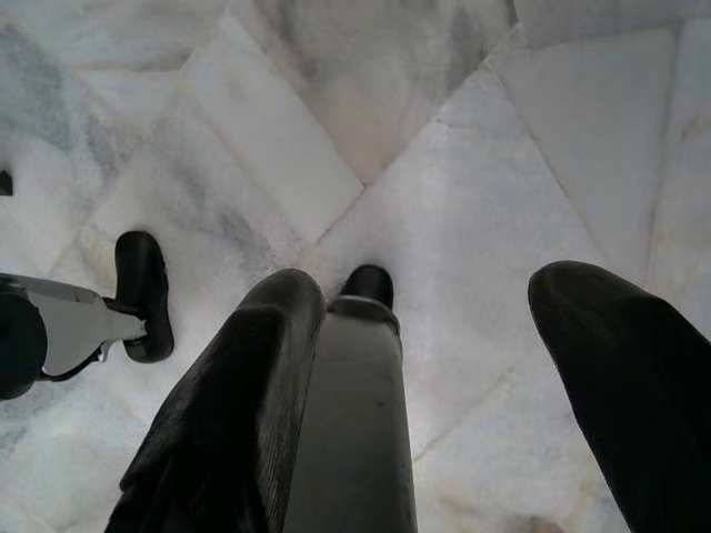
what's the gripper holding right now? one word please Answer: nothing
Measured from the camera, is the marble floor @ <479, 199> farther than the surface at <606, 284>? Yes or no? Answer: yes
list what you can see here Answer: marble floor, black gripper fingers, grey and black robot parts
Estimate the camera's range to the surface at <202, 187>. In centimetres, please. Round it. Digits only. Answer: 63
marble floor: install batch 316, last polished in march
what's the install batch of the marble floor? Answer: the marble floor's install batch is 316.
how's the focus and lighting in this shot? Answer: a bit soft, dim indoor light
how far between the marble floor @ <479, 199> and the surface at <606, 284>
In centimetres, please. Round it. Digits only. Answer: 54
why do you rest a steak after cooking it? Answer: so the juices redistribute
